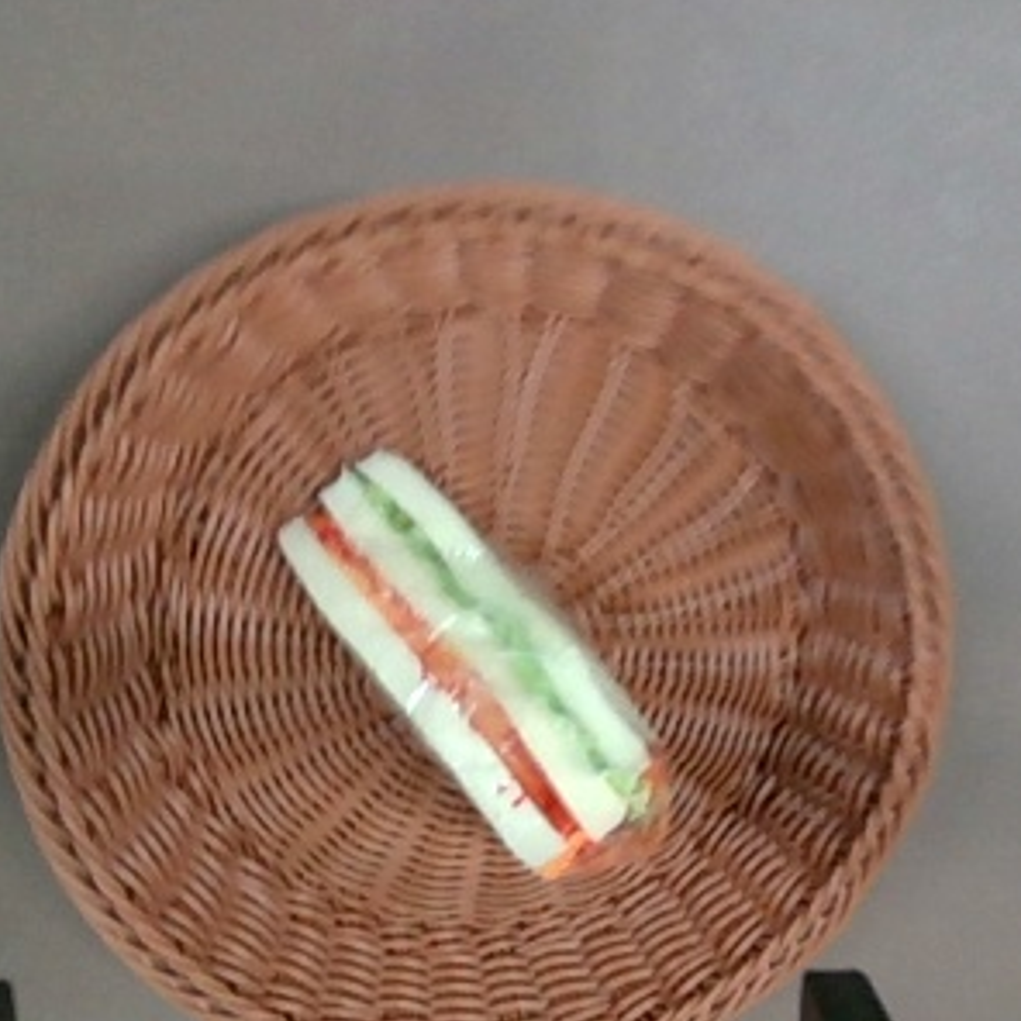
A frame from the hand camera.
### Would a ruler show the sandwich as wider than 10 cm?
no

### How far off is the basket at column 163, row 839 from the sandwich at column 474, row 660 (cm)?
My estimate is 13.8 cm.

